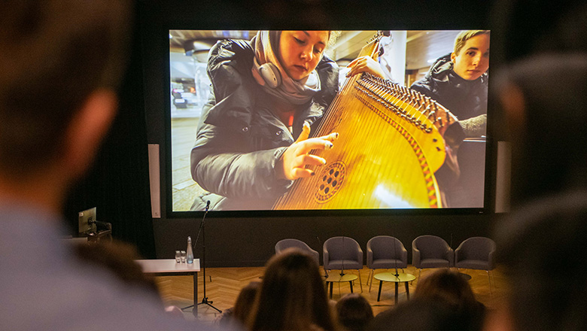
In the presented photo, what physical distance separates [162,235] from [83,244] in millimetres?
7568

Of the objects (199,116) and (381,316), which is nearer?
(381,316)

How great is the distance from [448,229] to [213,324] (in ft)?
26.7

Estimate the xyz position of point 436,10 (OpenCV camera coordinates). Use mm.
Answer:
(2357, -2555, 7617)

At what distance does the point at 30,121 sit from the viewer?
22 cm

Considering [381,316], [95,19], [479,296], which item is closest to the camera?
[95,19]

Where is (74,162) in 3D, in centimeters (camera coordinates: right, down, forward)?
(-11, 0, 24)

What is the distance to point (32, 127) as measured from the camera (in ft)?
0.71

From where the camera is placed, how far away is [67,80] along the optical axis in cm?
22

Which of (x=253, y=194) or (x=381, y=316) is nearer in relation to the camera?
(x=381, y=316)

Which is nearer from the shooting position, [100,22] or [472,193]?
[100,22]

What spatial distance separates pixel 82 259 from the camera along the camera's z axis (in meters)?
0.28

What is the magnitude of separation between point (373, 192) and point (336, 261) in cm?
147

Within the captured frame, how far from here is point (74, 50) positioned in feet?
0.70

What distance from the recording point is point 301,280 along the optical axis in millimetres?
1661

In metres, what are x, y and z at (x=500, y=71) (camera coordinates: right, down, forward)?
(0.22, -0.10, 0.49)

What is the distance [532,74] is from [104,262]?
29cm

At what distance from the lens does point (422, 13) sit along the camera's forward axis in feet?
24.9

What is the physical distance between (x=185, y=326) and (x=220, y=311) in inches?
231

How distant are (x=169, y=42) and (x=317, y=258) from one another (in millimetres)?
4083

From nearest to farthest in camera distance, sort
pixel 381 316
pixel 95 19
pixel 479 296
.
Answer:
pixel 95 19 < pixel 381 316 < pixel 479 296

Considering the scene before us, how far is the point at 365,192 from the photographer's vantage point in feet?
24.8

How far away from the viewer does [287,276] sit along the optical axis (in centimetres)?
166
